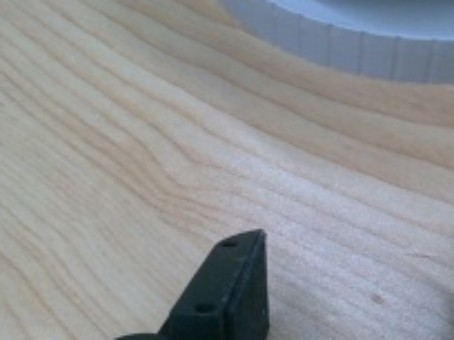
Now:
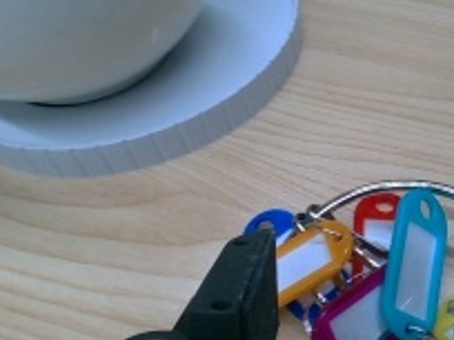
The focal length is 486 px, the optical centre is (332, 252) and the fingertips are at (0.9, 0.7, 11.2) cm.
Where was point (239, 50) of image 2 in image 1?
out of view
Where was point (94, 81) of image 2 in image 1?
out of view
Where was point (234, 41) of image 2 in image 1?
out of view
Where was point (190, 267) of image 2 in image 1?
out of view
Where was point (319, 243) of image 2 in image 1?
out of view
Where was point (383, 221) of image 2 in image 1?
out of view
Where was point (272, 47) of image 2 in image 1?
out of view
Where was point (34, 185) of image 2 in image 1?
[321, 78]
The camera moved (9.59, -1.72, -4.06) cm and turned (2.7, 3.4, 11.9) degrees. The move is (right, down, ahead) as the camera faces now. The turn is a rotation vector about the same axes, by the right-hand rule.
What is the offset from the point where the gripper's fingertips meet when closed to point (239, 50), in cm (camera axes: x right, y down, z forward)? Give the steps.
In image 1: out of view, so can't triangulate
Depth by eye ≈ 20.9 cm
Right of the camera ≈ -4.1 cm
Down from the camera ≈ -8.8 cm
From the fingertips = (right, down, depth) - fingertips = (-4.1, -8.8, 20.9) - (0.9, 0.7, 11.2) = (-5.0, -9.5, 9.7) cm
Between the fingers? no
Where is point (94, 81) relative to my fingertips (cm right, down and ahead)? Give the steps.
In image 1: out of view, so can't triangulate
Depth by eye ≈ 17.2 cm
Right of the camera ≈ -8.5 cm
Down from the camera ≈ -6.2 cm
From the fingertips = (right, down, depth) - fingertips = (-8.5, -6.2, 17.2) - (0.9, 0.7, 11.2) = (-9.4, -6.9, 6.0) cm
Between the fingers? no
